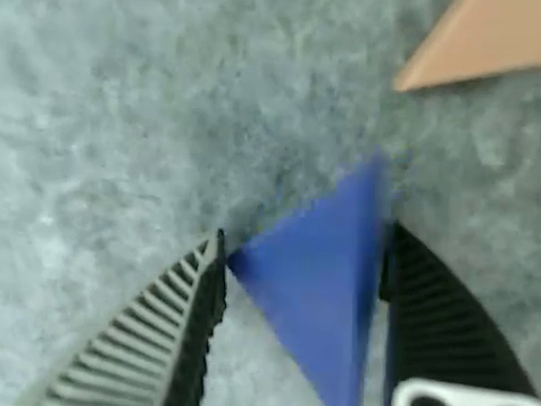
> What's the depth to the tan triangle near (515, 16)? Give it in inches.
3.8 in
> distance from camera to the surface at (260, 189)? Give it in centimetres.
12.0 cm
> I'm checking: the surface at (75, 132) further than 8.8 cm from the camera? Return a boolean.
true
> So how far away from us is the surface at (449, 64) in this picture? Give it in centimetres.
9.9 cm
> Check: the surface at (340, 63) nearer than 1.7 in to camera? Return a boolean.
false
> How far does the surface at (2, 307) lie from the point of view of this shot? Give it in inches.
5.5 in
